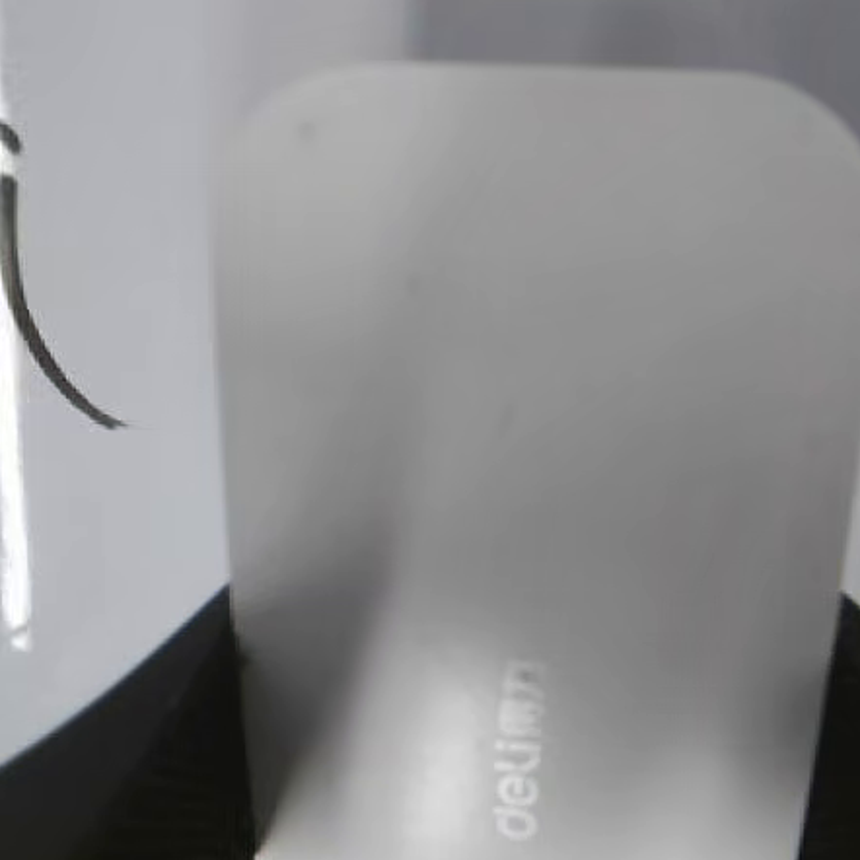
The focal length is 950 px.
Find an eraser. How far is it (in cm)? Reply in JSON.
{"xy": [545, 487], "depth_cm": 9.5}
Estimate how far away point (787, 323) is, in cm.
8.9
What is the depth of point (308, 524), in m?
0.098
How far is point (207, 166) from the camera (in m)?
0.153
